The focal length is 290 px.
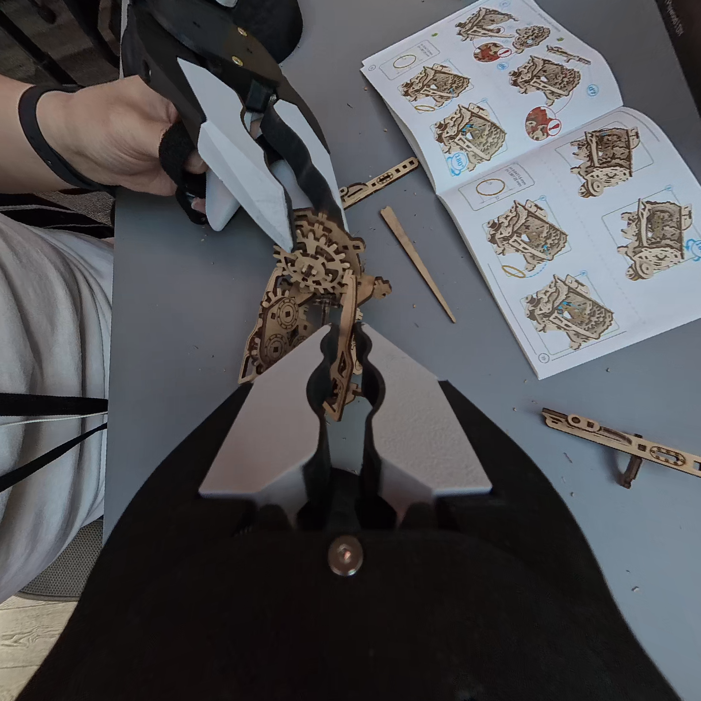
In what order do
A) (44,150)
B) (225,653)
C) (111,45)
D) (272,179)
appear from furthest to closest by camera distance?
(111,45), (44,150), (272,179), (225,653)

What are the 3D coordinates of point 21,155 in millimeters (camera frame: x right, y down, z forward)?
(-250, -148, 223)

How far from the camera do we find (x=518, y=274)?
7.85 inches

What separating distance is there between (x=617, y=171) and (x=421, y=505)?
261 millimetres

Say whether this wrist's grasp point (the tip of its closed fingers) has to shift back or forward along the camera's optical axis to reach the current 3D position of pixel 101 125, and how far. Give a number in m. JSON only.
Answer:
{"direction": "forward", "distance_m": 0.021}

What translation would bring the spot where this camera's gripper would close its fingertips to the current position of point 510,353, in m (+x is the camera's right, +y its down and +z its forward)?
(0.107, 0.015, 0.041)

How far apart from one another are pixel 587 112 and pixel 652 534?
0.906 feet

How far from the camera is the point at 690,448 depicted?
0.545 ft

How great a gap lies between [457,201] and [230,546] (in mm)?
237

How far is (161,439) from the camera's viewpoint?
227 mm

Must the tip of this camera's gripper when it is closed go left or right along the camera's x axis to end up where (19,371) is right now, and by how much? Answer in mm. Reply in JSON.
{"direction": "left", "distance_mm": 233}

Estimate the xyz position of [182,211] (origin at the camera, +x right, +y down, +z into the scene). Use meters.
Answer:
(-0.151, -0.126, 0.265)

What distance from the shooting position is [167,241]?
10.34 inches

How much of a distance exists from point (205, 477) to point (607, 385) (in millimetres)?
221

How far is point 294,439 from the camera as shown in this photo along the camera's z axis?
7.6 cm

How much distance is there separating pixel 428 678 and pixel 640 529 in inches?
8.04

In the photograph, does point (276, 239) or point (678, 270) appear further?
point (678, 270)

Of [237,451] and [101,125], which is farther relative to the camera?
[101,125]

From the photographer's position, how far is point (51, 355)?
23.7cm

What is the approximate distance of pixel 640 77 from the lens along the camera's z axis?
0.699 feet

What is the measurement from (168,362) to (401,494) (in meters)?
0.235

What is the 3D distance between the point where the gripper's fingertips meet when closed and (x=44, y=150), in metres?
0.251

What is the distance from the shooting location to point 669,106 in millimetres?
205

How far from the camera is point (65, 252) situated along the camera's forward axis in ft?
1.013

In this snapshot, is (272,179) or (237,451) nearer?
(237,451)

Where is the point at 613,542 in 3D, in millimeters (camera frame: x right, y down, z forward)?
(147, 107, 164)

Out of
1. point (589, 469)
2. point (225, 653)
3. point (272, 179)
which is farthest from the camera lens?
point (589, 469)
